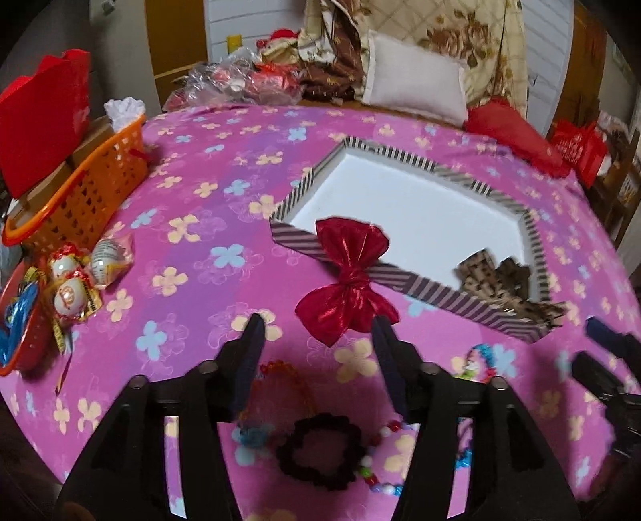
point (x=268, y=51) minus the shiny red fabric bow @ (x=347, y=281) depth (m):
0.467
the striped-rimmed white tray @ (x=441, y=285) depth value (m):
0.196
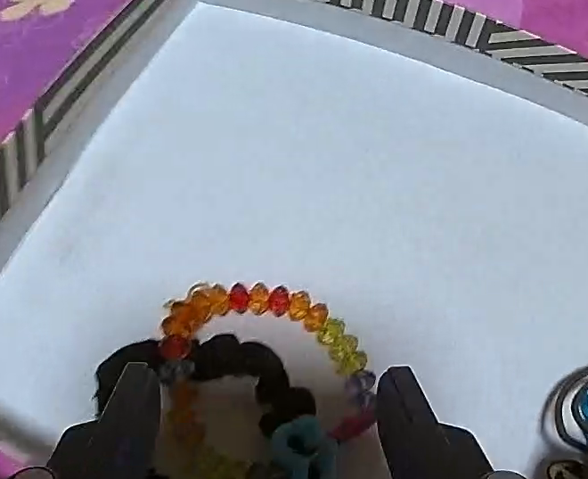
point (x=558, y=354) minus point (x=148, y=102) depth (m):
-0.044
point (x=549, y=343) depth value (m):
0.182
